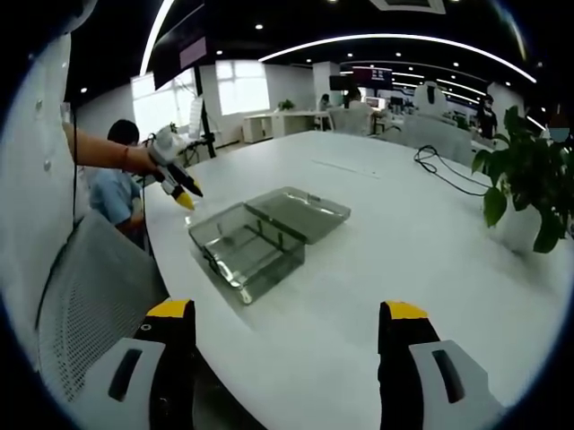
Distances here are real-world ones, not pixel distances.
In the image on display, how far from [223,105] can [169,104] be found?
4.994 feet

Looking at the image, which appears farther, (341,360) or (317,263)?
(317,263)

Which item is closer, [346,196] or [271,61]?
[346,196]

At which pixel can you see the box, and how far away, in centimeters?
(246, 246), 31.4 centimeters

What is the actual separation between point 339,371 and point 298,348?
0.05 meters

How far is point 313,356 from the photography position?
6.29 inches

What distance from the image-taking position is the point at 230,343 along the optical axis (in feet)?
0.58

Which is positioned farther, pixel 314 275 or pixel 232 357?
pixel 314 275

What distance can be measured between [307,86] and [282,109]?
9.225 feet

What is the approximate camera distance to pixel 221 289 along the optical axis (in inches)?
9.56

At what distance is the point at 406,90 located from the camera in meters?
4.28

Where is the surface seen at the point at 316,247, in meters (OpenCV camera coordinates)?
(0.046, 0.046, 0.301)

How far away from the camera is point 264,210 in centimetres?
35.3

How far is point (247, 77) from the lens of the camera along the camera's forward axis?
4.31m

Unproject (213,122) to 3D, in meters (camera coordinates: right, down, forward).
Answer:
(-1.936, -2.558, 4.263)

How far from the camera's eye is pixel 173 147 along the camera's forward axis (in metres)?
0.34

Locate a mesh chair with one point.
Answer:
(100, 296)

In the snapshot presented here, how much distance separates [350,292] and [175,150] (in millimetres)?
430

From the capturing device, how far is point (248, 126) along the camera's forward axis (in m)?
4.46
